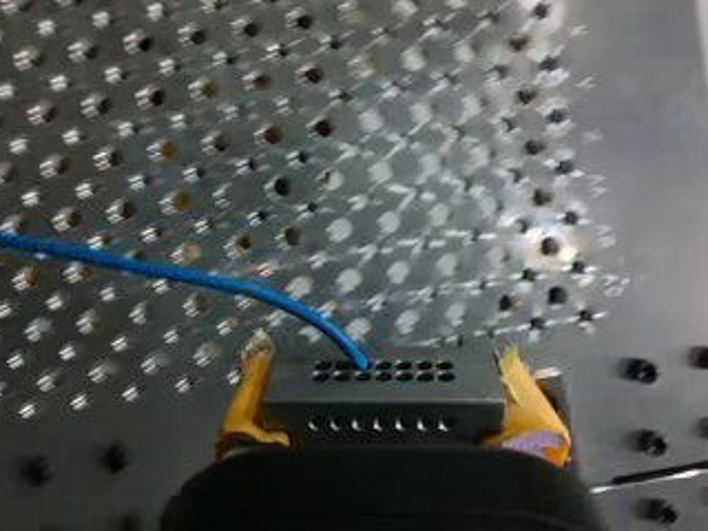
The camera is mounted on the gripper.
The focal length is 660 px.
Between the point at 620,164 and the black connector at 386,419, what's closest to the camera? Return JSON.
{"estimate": "black connector at 386,419"}
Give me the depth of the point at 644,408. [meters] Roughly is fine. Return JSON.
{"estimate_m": 0.27}
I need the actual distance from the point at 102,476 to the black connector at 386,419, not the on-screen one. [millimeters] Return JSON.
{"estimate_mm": 195}
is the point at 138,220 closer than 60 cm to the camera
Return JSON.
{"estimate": true}
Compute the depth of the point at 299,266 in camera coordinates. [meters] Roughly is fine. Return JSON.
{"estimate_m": 0.26}
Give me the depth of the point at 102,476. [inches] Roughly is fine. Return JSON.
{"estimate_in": 10}
